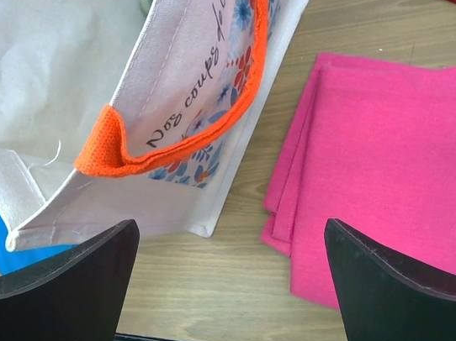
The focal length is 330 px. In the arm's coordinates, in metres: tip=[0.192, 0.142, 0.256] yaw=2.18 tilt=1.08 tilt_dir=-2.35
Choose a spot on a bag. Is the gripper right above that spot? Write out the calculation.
Bag: pixel (56, 42)
Spot straight below the gripper: (301, 237)
Gap right in the image ≈ -0.200 m
Gap up in the image ≈ 0.181 m
Image right, in the arm's axes = (cos(yaw), sin(yaw)) = (cos(2.18), sin(2.18)) = (-0.572, 0.820)
Image up, in the arm's axes = (-sin(yaw), cos(yaw)) = (-0.820, -0.572)
Move = gap right * image right + gap up * image up = -0.200 * (-0.572, 0.820) + 0.181 * (-0.820, -0.572) = (-0.034, -0.268) m
New position = tip + move = (0.192, 0.142) + (-0.034, -0.268) = (0.158, -0.126) m
Distance to move = sqrt((-0.034)^2 + (-0.268)^2) = 0.270 m
Lined up (within 0.02 m)? 0.270 >= 0.02, so no
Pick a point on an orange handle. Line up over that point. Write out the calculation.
Orange handle: pixel (104, 158)
Spot straight below the gripper: (301, 237)
Gap right in the image ≈ -0.070 m
Gap up in the image ≈ 0.039 m
Image right, in the arm's axes = (cos(yaw), sin(yaw)) = (cos(2.18), sin(2.18)) = (-0.572, 0.820)
Image up, in the arm's axes = (-sin(yaw), cos(yaw)) = (-0.820, -0.572)
Move = gap right * image right + gap up * image up = -0.070 * (-0.572, 0.820) + 0.039 * (-0.820, -0.572) = (0.008, -0.080) m
New position = tip + move = (0.192, 0.142) + (0.008, -0.080) = (0.200, 0.062) m
Distance to move = sqrt(0.008^2 + (-0.080)^2) = 0.080 m
Lined up before moving (within 0.02 m)? 0.080 >= 0.02, so no
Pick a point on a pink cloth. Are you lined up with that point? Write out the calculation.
Pink cloth: pixel (396, 149)
Spot straight below the gripper: (301, 237)
Gap right in the image ≈ 0.099 m
Gap up in the image ≈ 0.086 m
Image right, in the arm's axes = (cos(yaw), sin(yaw)) = (cos(2.18), sin(2.18)) = (-0.572, 0.820)
Image up, in the arm's axes = (-sin(yaw), cos(yaw)) = (-0.820, -0.572)
Move = gap right * image right + gap up * image up = 0.099 * (-0.572, 0.820) + 0.086 * (-0.820, -0.572) = (-0.127, 0.032) m
New position = tip + move = (0.192, 0.142) + (-0.127, 0.032) = (0.065, 0.174) m
Distance to move = sqrt((-0.127)^2 + 0.032^2) = 0.131 m
Lined up (within 0.02 m)? 0.131 >= 0.02, so no
